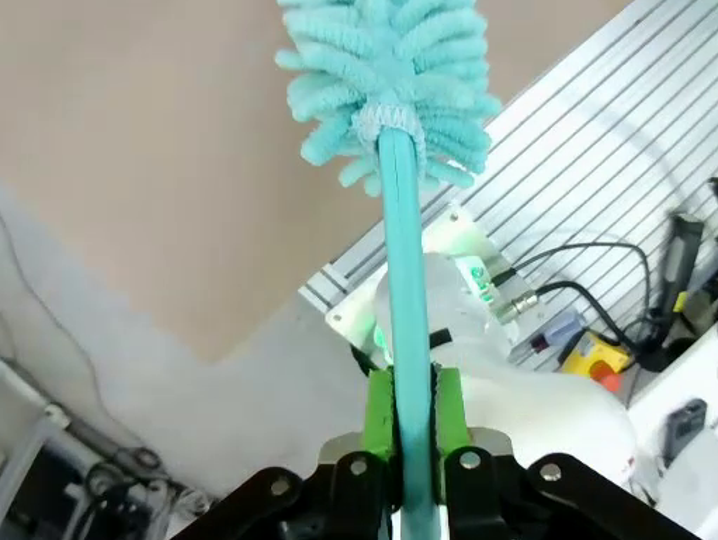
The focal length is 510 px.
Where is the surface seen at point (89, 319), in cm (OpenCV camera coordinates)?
(-90.3, 16.6, 153.6)

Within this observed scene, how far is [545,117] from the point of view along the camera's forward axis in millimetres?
602

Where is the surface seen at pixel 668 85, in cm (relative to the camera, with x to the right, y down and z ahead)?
(42.9, -26.0, 58.7)

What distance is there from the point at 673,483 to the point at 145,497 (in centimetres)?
178.6

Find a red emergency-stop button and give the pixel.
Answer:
[607,377]

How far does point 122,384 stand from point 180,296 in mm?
1358

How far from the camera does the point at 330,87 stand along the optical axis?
15.3cm

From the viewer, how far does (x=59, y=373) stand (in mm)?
1622

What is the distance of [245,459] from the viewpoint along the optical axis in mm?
1829

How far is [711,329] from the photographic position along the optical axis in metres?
0.64

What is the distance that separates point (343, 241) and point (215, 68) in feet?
0.69

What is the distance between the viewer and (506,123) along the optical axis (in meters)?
0.60

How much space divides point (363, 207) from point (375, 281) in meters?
0.21

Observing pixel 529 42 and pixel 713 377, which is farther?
pixel 713 377

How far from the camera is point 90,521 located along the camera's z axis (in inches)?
58.27

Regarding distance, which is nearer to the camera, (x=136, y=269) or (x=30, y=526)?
(x=136, y=269)

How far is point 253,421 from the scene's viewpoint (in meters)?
1.74

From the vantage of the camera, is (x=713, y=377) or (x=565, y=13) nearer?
(x=565, y=13)
